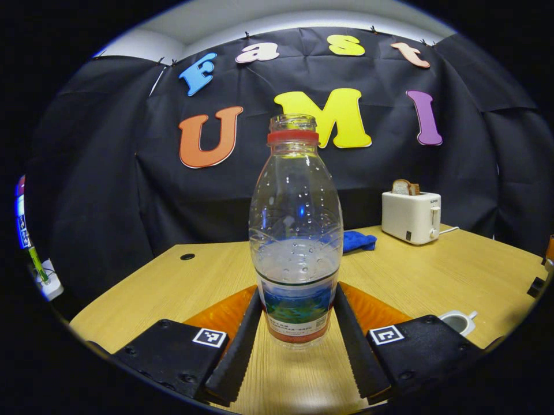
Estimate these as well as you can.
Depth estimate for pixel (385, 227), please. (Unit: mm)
514mm or so.

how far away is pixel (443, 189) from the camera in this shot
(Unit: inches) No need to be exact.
Roughly 21in.

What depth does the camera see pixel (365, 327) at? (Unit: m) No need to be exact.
Close to 0.07m.

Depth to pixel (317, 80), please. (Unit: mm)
I'd estimate 581mm.

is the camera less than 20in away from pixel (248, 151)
no

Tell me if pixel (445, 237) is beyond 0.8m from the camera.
no

